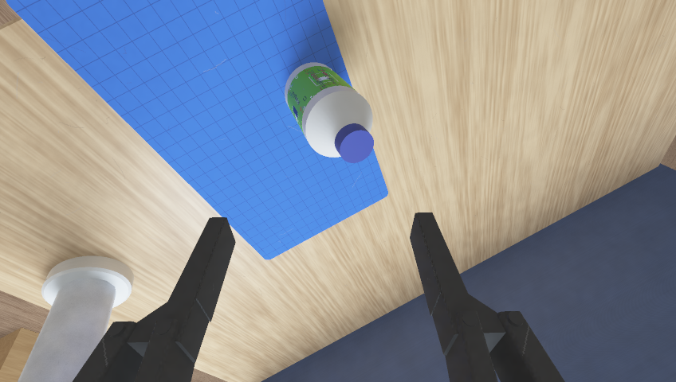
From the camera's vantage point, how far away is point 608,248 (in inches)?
26.49

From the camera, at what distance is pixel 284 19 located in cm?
28.6

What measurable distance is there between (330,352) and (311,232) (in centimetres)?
41.0

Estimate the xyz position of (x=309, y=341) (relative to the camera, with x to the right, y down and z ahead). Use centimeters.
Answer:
(-6.6, 35.1, 68.9)

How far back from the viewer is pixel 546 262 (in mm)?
697

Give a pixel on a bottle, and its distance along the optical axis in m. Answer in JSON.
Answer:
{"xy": [330, 113], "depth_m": 0.245}

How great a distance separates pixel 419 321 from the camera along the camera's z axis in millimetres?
700

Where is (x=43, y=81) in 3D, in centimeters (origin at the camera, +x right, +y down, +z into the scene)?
(-25.3, -9.4, 25.4)

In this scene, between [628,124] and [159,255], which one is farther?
[628,124]

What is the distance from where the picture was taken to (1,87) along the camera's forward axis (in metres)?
0.25

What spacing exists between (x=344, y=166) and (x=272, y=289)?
27.0 centimetres

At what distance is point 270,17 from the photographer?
11.07 inches

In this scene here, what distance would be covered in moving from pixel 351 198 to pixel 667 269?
69.6 centimetres

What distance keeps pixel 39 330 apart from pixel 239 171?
163.4 cm

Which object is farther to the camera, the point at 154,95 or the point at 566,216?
the point at 566,216

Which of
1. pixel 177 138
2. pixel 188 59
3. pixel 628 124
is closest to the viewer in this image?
pixel 188 59

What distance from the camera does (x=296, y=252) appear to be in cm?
49.2

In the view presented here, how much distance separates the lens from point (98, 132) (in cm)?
29.1
